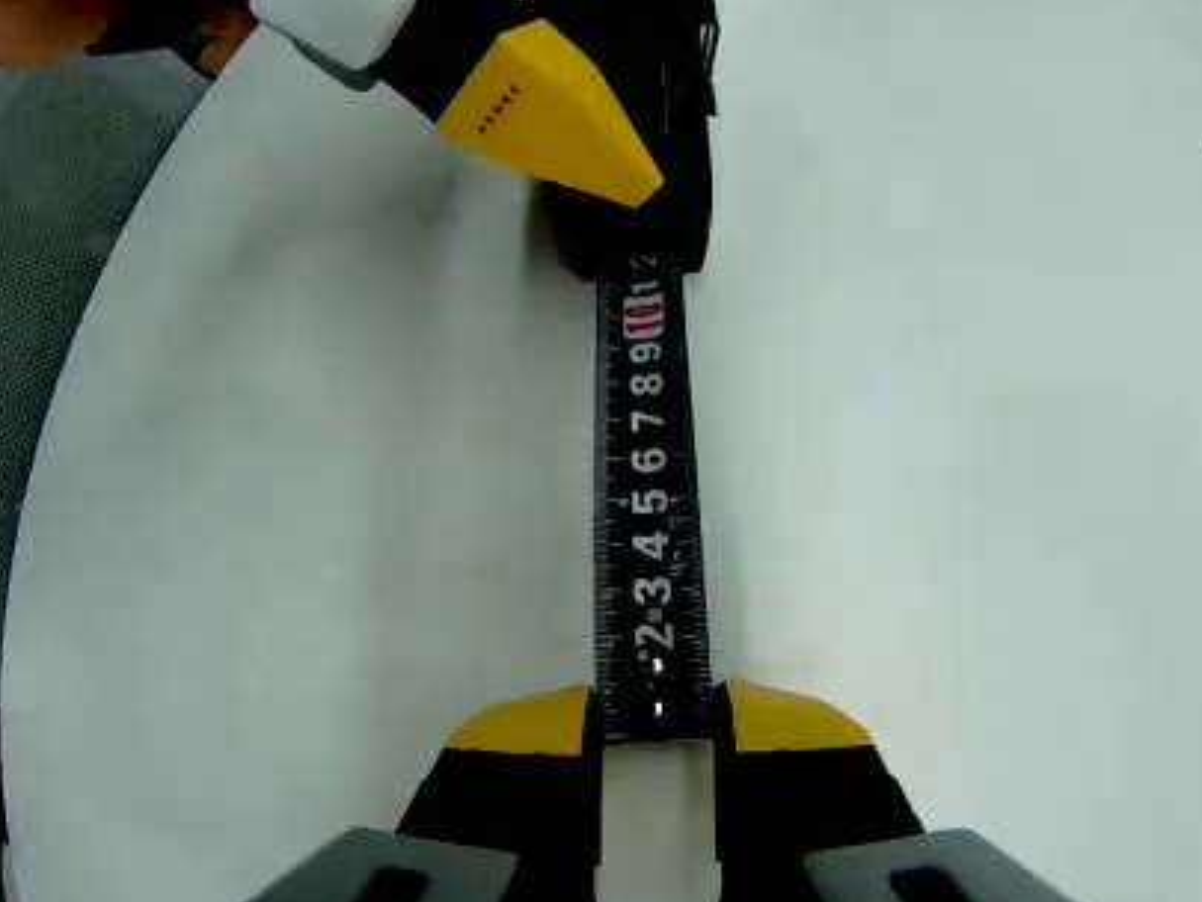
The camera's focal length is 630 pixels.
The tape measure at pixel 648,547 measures 0.02 meters across.
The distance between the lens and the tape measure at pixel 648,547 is 0.12 meters.
